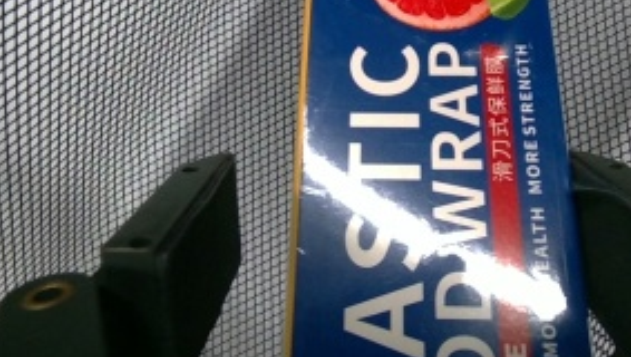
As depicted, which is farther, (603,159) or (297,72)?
(297,72)

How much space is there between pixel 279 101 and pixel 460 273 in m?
0.148

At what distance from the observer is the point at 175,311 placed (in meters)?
0.073

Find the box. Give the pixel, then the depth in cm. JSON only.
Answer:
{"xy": [431, 159], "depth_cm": 8.0}

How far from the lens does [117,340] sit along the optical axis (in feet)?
0.243

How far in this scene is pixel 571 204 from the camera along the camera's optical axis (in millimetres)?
77

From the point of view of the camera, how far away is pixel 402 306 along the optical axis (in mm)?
75

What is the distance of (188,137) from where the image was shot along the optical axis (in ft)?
0.719

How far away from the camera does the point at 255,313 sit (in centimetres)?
20.8

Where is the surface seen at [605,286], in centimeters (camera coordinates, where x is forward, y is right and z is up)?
(7.5, 4.7, -1.7)

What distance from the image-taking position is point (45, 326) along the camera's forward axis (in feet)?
0.202

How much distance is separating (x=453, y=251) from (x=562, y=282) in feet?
0.057

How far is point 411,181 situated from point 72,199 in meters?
0.196

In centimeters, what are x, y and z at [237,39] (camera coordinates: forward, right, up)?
(21.7, -3.4, 6.2)

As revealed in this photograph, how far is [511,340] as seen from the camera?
7.2 centimetres

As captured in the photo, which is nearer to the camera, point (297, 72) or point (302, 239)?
point (302, 239)

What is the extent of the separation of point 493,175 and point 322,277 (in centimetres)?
3.3

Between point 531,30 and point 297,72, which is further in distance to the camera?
point 297,72
